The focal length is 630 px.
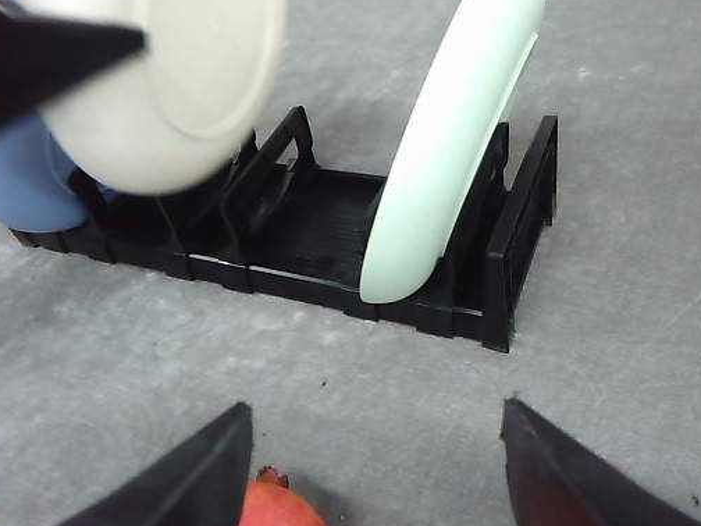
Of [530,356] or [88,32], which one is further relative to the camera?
[530,356]

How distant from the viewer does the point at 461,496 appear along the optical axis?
0.993 ft

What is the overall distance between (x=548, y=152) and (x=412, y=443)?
0.597ft

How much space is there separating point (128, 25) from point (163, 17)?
0.020 meters

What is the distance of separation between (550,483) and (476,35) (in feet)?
0.622

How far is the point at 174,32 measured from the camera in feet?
1.003

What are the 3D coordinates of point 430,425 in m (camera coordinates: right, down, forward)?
(0.043, 0.086, 0.332)

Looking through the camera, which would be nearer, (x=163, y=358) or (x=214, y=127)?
(x=214, y=127)

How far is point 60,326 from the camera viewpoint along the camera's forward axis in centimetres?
44.4

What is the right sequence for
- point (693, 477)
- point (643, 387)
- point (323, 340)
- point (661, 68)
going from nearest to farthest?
point (693, 477) → point (643, 387) → point (323, 340) → point (661, 68)

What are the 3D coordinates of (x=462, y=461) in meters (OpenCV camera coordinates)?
(0.057, 0.100, 0.315)

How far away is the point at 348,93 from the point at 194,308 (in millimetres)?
256

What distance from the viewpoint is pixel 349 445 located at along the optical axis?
1.096ft

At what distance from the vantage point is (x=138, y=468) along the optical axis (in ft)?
1.156

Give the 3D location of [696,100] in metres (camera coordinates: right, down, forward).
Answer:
(0.259, -0.121, 0.466)

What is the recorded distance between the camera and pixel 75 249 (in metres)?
0.494

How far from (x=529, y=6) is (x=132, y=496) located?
0.240 m

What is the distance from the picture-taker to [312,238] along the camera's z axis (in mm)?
447

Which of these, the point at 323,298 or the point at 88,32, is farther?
the point at 323,298

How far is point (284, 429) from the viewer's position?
13.76 inches

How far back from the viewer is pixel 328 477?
32.4 centimetres

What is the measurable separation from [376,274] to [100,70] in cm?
15.2

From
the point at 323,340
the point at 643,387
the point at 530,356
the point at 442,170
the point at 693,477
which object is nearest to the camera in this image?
the point at 442,170
